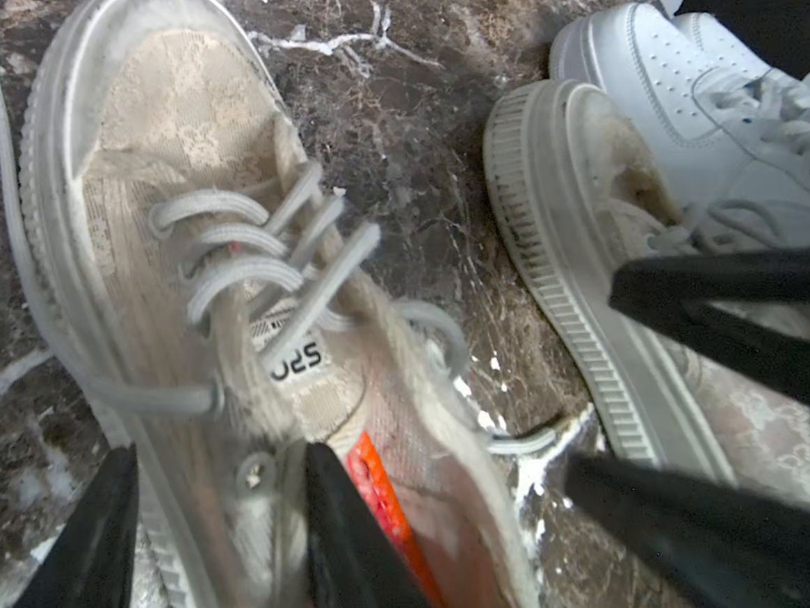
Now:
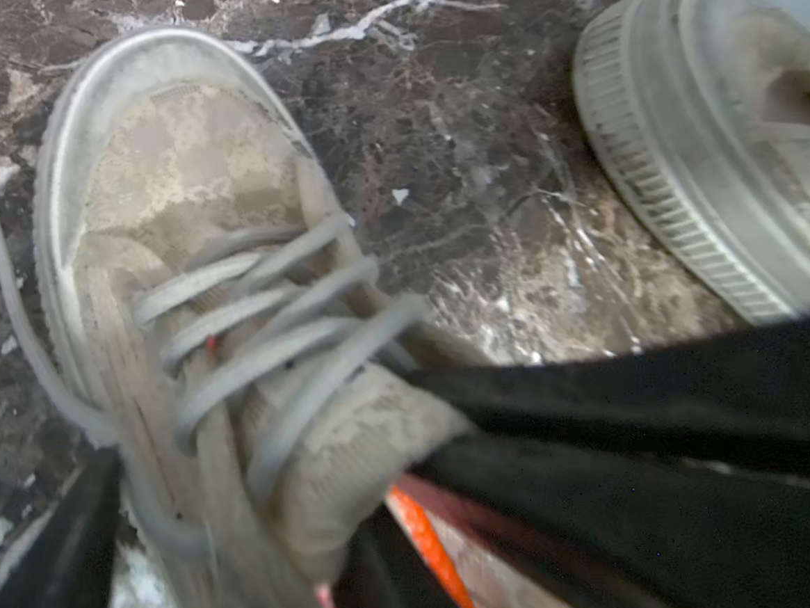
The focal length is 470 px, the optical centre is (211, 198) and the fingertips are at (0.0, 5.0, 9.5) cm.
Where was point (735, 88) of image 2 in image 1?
[594, 168]
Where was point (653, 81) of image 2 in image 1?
[541, 148]
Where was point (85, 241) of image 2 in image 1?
[101, 157]
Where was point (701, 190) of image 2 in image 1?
[561, 241]
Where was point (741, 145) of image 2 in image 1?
[592, 211]
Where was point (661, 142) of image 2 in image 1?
[539, 198]
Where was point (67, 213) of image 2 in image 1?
[81, 128]
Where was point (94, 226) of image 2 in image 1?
[109, 144]
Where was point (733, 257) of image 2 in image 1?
[573, 300]
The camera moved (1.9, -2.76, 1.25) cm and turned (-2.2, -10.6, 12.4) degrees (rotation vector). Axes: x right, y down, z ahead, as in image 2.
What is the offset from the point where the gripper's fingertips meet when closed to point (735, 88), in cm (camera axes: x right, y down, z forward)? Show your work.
Match in image 1: (594, 168)
Lens distortion: small, but non-square pixels can throw off triangulation
Depth by eye ≈ 17.8 cm
Right of the camera ≈ 20.0 cm
Down from the camera ≈ -3.9 cm
Offset = (right, down, depth) - fingertips = (20.0, -3.9, 17.8) - (0.0, 5.0, 9.5) = (20.0, -8.9, 8.3) cm
If I closed now, would that point be between the fingertips? no
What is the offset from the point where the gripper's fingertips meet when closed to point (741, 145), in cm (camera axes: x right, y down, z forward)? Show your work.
Match in image 1: (592, 211)
Lens distortion: small, but non-square pixels can throw off triangulation
Depth by eye ≈ 17.6 cm
Right of the camera ≈ 20.0 cm
Down from the camera ≈ -1.9 cm
Offset = (right, down, depth) - fingertips = (20.0, -1.9, 17.6) - (0.0, 5.0, 9.5) = (20.0, -6.9, 8.1) cm
If I closed now, would that point be between the fingertips? no
